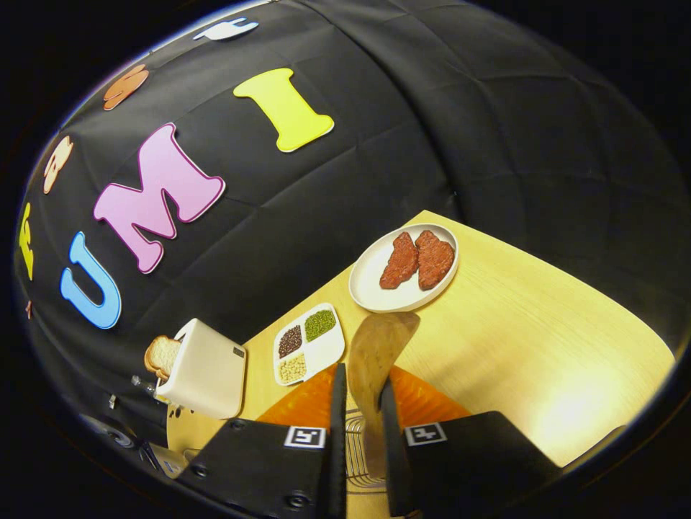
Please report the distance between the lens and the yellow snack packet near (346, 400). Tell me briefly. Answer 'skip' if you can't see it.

skip

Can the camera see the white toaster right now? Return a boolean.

true

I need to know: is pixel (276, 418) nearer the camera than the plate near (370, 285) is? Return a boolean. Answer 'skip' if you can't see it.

true

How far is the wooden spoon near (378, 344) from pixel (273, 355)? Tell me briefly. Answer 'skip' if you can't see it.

The distance of the wooden spoon near (378, 344) from pixel (273, 355) is about 40.7 centimetres.

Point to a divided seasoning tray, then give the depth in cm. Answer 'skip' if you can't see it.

(309, 342), 38.7 centimetres

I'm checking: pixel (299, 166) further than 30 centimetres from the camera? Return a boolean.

true

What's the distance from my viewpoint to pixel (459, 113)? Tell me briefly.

The depth of pixel (459, 113) is 48.2 centimetres.

